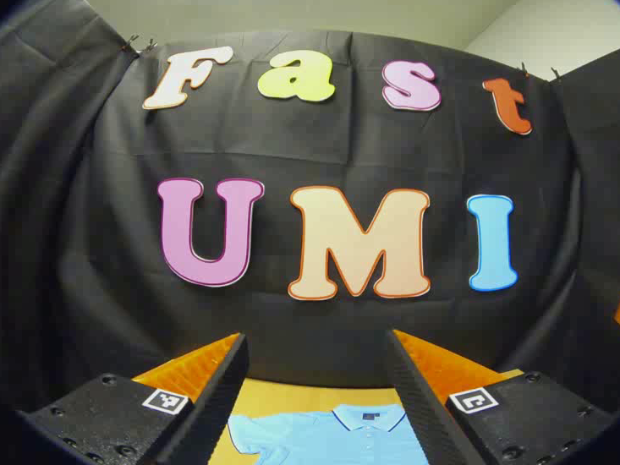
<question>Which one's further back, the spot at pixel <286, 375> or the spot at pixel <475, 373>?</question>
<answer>The spot at pixel <286, 375> is further away.</answer>
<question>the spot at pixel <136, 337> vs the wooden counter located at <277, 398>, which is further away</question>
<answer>My answer is the spot at pixel <136, 337>.</answer>
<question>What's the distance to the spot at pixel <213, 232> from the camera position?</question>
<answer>It's about 647 millimeters away.</answer>
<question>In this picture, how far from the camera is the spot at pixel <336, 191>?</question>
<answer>Roughly 639 millimeters.</answer>
